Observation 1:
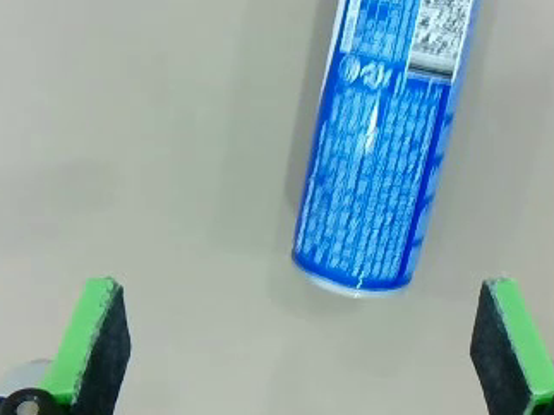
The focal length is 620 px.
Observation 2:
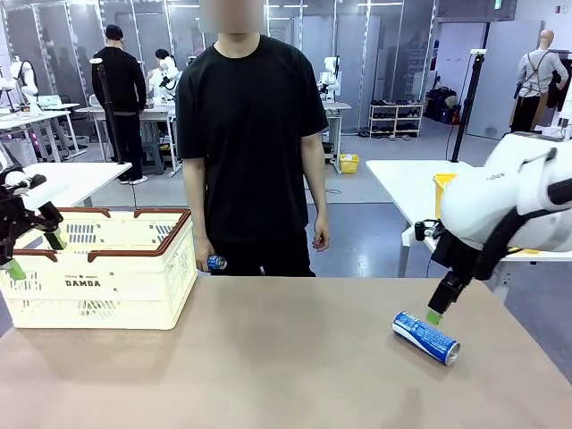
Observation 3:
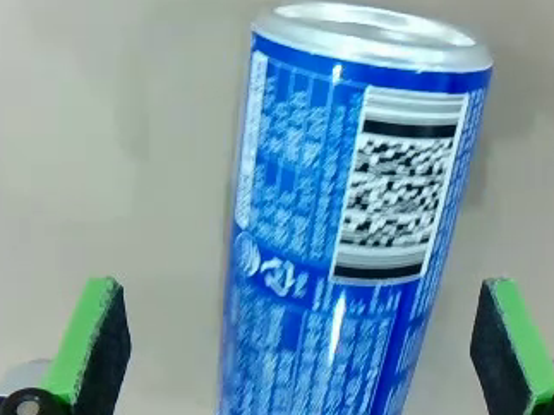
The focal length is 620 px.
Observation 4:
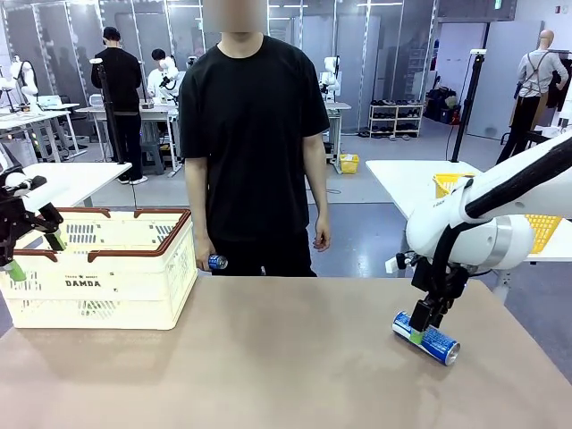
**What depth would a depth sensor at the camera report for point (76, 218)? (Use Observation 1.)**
about 28.9 cm

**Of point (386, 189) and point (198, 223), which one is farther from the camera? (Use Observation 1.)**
point (198, 223)

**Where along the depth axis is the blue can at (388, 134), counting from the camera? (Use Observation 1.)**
about 21.8 cm

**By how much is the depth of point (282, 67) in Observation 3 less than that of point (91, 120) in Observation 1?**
15.9 cm

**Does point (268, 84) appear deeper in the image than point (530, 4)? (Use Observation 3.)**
no

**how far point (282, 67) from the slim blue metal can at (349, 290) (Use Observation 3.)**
about 4.7 cm

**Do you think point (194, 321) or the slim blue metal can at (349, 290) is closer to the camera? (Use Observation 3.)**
the slim blue metal can at (349, 290)

